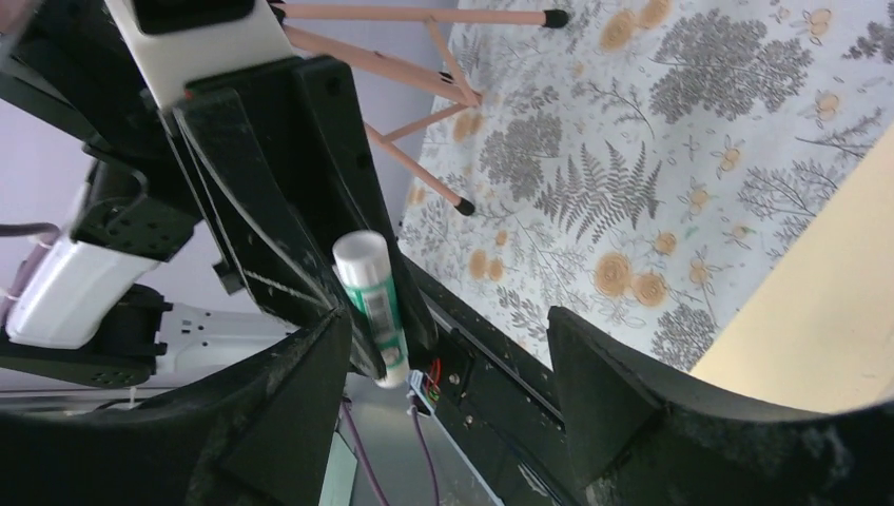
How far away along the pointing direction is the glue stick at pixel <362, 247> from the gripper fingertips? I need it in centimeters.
around 3.0 centimeters
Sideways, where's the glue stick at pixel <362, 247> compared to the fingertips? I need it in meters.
left: 0.032 meters
